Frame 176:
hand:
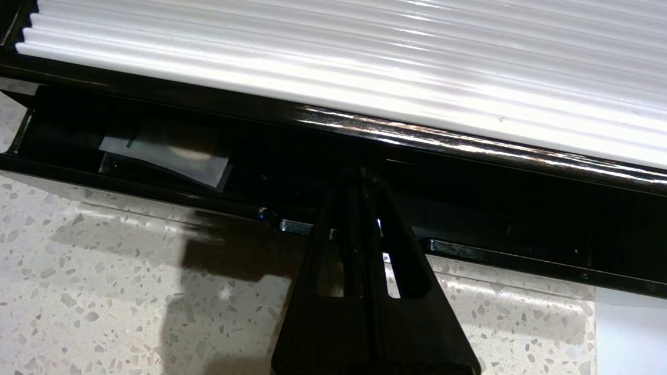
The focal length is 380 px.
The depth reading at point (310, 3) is 4.3 inches.
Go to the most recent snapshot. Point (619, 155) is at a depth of 3.9 inches.
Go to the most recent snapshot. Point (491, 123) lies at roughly 4.0 inches from the camera.
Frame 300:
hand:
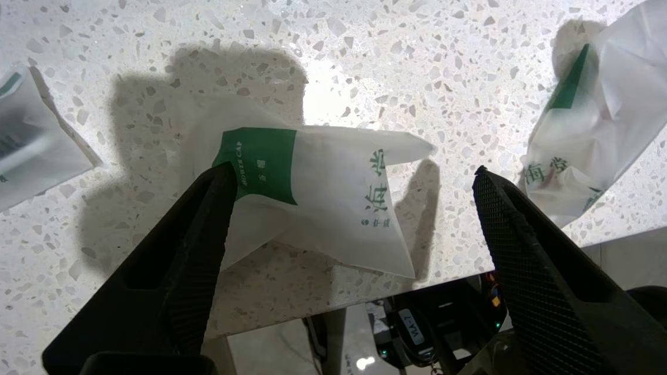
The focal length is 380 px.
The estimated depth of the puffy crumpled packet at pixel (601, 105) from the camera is 5.8 inches.
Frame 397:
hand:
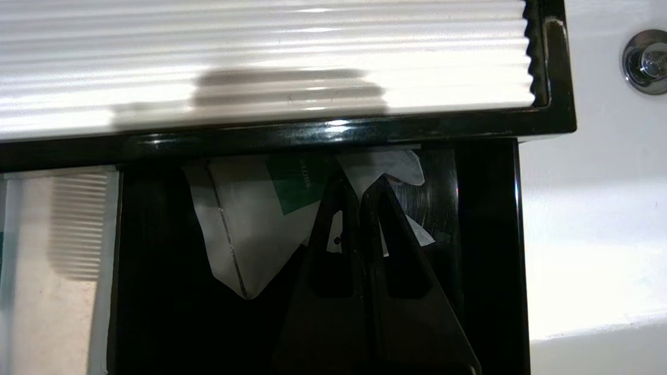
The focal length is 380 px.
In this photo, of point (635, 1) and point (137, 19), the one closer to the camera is point (137, 19).
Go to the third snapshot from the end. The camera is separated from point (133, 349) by 5.6 inches.
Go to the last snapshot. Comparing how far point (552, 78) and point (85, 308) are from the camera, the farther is point (85, 308).
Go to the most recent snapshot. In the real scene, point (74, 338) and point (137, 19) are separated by 4.5 inches, point to point.
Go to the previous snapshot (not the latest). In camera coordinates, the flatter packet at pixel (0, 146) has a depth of 4.6 inches.
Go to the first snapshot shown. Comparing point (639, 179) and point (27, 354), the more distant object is point (27, 354).
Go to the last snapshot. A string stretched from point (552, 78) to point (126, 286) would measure 6.2 inches.
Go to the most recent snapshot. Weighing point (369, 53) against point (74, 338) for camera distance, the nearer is point (369, 53).
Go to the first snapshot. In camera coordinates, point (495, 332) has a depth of 5.9 inches.
